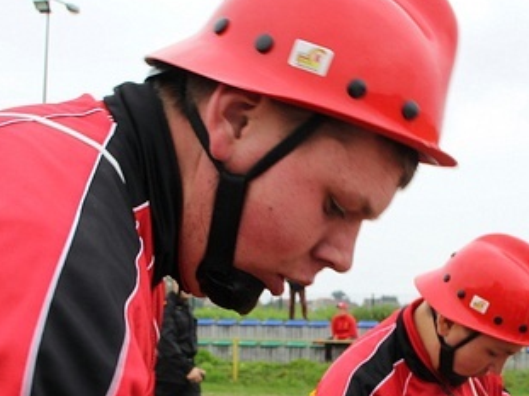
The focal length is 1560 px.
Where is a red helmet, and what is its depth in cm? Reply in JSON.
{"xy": [337, 41], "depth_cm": 158.2}
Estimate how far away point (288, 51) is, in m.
1.574
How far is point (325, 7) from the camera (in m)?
1.598
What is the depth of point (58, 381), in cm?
127.2
